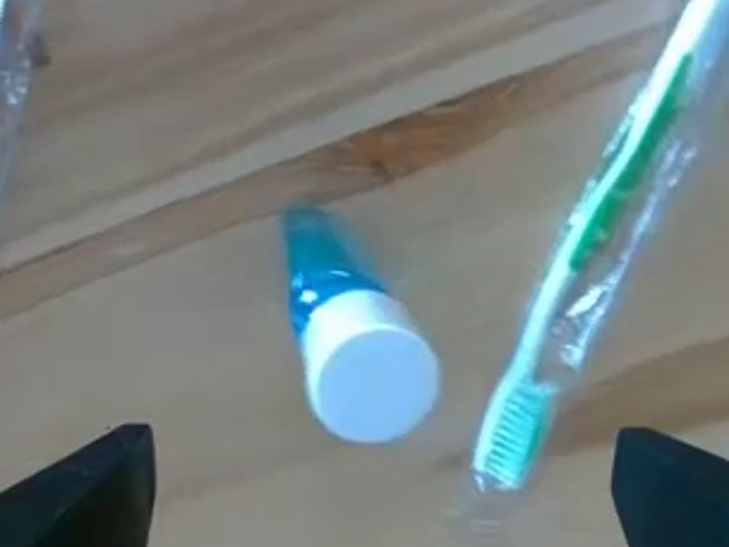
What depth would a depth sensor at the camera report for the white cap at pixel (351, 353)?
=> 13.0 cm
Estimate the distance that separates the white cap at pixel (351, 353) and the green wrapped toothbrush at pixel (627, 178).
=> 11.6 cm
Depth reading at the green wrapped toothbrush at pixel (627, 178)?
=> 21.3 cm
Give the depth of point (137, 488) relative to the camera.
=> 9.5 cm
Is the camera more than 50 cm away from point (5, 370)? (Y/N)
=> N
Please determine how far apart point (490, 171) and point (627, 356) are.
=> 7.2 cm
